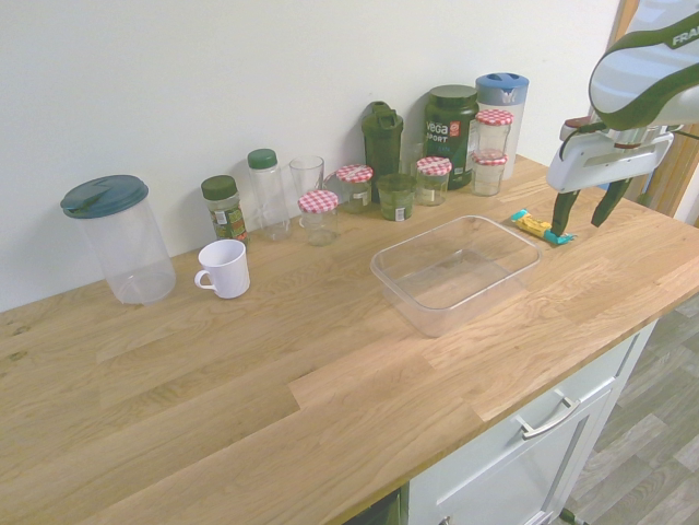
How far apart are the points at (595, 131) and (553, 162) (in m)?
0.064
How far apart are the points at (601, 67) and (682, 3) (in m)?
0.121
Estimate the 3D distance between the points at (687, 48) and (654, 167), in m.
0.324
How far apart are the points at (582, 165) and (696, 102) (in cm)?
16.8
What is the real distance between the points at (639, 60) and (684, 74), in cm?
5.0
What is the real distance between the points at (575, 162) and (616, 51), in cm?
16.4
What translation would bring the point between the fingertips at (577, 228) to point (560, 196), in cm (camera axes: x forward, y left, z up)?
-5.8, 5.6, 4.5
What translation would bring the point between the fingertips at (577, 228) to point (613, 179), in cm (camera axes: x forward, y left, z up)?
-7.6, -1.4, 6.7
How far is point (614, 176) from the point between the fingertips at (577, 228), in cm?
10.8
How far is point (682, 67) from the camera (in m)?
0.400
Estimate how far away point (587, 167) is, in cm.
61.2
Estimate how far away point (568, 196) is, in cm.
65.0
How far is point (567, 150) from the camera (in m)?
0.596
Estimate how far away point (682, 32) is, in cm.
39.6
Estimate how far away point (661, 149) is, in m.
0.644
